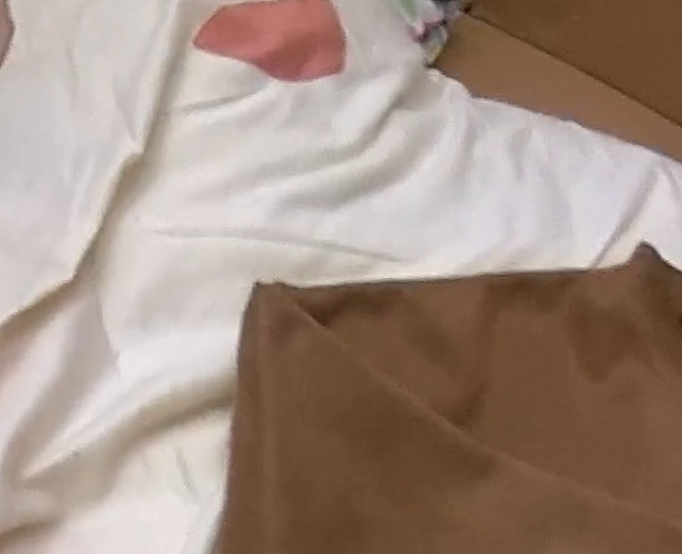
Operator: how far away is the spot at pixel x=390, y=387 from the camera in this shot
[A] 25.2 cm [B] 39.9 cm
Robot: A
Operator: Please compare the spot at pixel x=614, y=483 and the spot at pixel x=438, y=31 and say which is nearer to the camera.
[A] the spot at pixel x=614, y=483 [B] the spot at pixel x=438, y=31
Robot: A
Operator: How far back from the lens is the spot at pixel x=115, y=255?
[A] 54.0 cm [B] 27.2 cm
Robot: B
Operator: What is the depth value of the spot at pixel x=487, y=198?
[A] 75.8 cm [B] 158.5 cm [C] 36.2 cm
Robot: C
Operator: What's the z-distance of the spot at pixel x=650, y=490 from the camera?
[A] 122.1 cm [B] 56.6 cm [C] 26.3 cm [D] 263.2 cm
Robot: C
Operator: From where this photo was taken, how far away is the spot at pixel x=177, y=395?
[A] 24.1 cm [B] 231.4 cm [C] 108.8 cm [D] 51.2 cm
Robot: A
Operator: Using depth, how far is the spot at pixel x=438, y=31 from the spot at pixel x=650, y=490?
[A] 34.6 cm [B] 22.3 cm [C] 14.4 cm
Robot: A
Operator: What is the direct line distance between the spot at pixel x=487, y=198 and the spot at pixel x=614, y=483?
[A] 15.1 cm [B] 10.0 cm
Robot: A
